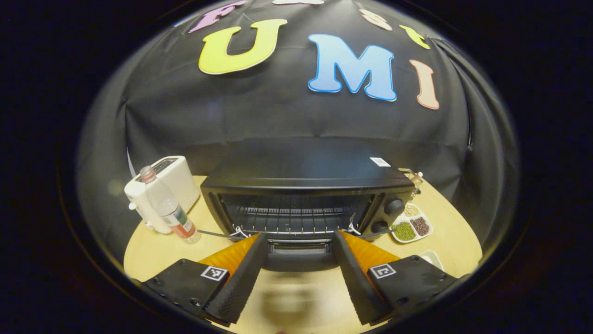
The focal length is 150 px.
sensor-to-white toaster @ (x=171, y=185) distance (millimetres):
296
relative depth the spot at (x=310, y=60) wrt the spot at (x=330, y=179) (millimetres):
153
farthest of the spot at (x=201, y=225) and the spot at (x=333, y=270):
spot at (x=201, y=225)
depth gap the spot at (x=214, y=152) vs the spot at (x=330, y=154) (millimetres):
210
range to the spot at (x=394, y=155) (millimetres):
530
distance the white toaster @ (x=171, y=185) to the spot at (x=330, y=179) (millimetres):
400
